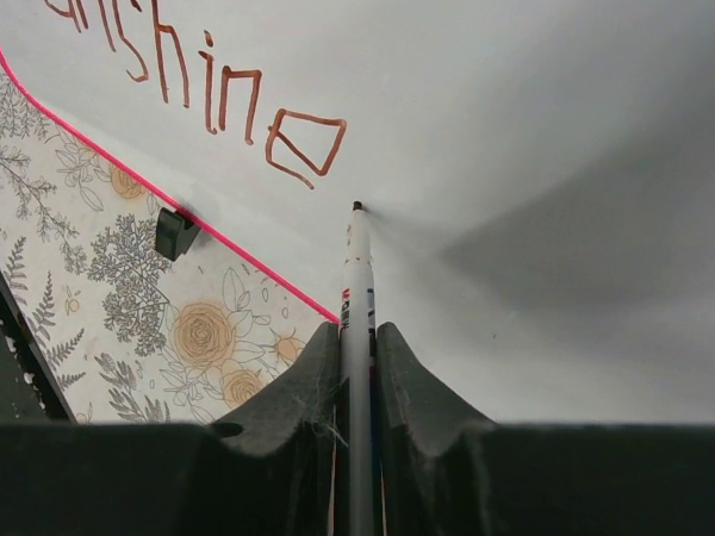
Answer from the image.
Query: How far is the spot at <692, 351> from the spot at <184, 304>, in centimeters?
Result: Straight line: 25.7 centimeters.
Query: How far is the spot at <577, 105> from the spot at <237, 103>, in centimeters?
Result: Straight line: 11.9 centimeters.
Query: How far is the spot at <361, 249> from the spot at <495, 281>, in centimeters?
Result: Straight line: 4.6 centimeters.
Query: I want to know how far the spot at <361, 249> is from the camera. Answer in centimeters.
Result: Approximately 16.3 centimeters.
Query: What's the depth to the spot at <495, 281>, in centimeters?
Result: The depth is 17.0 centimeters.
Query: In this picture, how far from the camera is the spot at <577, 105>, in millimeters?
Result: 116 millimeters, roughly.
